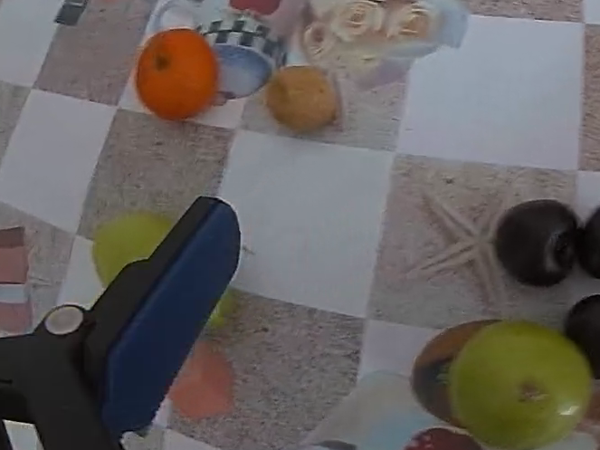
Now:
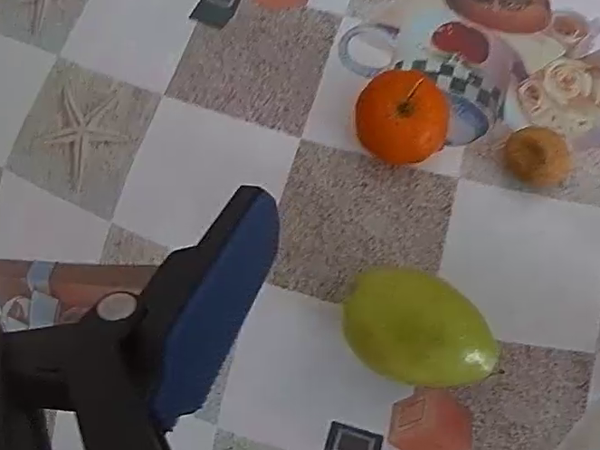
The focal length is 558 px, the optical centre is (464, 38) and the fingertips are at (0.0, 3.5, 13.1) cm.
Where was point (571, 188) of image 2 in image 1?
[349, 131]
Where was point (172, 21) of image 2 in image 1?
[43, 26]
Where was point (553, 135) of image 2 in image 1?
[317, 73]
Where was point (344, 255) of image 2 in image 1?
[136, 209]
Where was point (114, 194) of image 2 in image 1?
out of view
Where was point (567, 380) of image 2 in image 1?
[333, 347]
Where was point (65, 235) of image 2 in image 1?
out of view
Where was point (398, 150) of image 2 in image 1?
[163, 104]
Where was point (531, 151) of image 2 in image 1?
[279, 91]
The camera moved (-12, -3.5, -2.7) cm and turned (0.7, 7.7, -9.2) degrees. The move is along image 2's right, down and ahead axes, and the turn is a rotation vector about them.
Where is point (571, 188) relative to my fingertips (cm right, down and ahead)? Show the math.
In image 1: (349, 131)
Lens distortion: small
With the camera's turn undone = (349, 131) rotated by (-0.7, -7.7, 9.2) degrees = (253, 115)
Parallax in x = 253 - 571 = -318 px
Pixels from centre = 253 - 464 = -211 px
Depth = (focal length * move right - pixels from centre * move ahead) / parallax = (558 * (-12) - (-211) * (-2.7)) / (-318) = (-6696 - 569.7) / (-318) = -7265.7 / (-318) = 22.8 cm
Right of the camera ≈ 4.6 cm
Down from the camera ≈ 6.4 cm
From the fingertips = (right, down, depth) - fingertips = (4.6, 6.4, 22.8) - (0.0, 3.5, 13.1) = (4.6, 2.9, 9.7) cm
Between the fingers? no
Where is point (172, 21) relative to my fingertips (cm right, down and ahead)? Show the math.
In image 1: (43, 26)
Lens distortion: too large to triangulate
Estimated depth ≈ 23.6 cm
Right of the camera ≈ -13.7 cm
Down from the camera ≈ -0.8 cm
From the fingertips = (right, down, depth) - fingertips = (-13.7, -0.8, 23.6) - (0.0, 3.5, 13.1) = (-13.7, -4.3, 10.5) cm
Between the fingers? no
